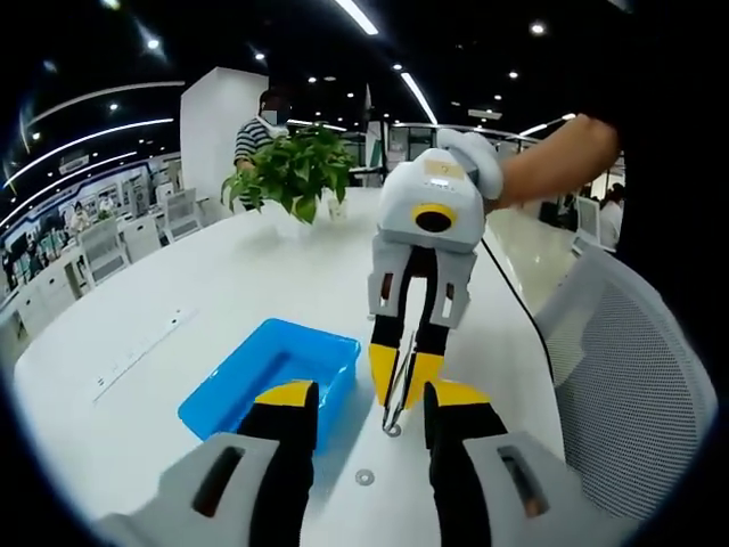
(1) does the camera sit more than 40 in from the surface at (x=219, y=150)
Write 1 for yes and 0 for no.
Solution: 1
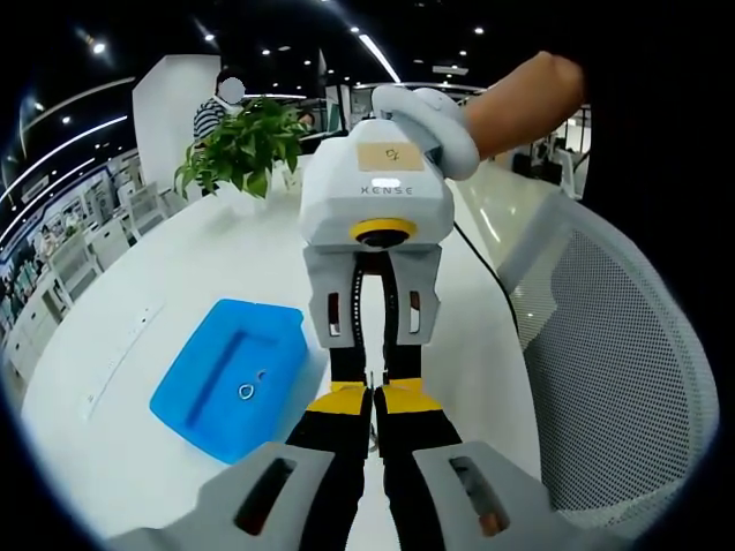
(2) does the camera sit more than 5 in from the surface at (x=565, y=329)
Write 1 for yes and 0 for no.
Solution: 1
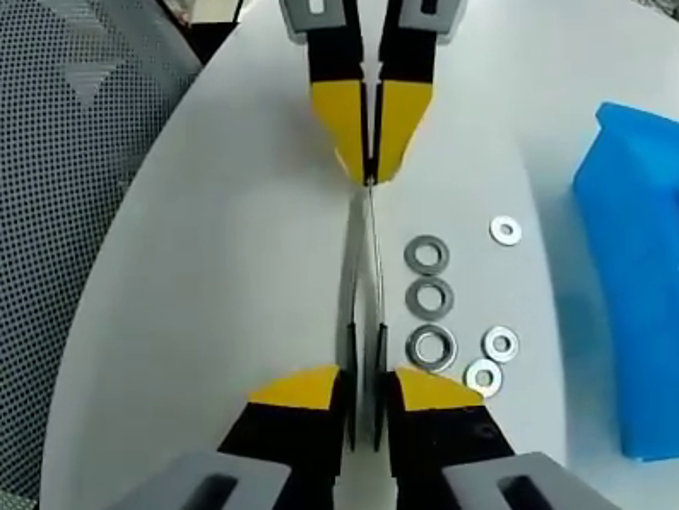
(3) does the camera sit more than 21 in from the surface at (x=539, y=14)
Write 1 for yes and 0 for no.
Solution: 0
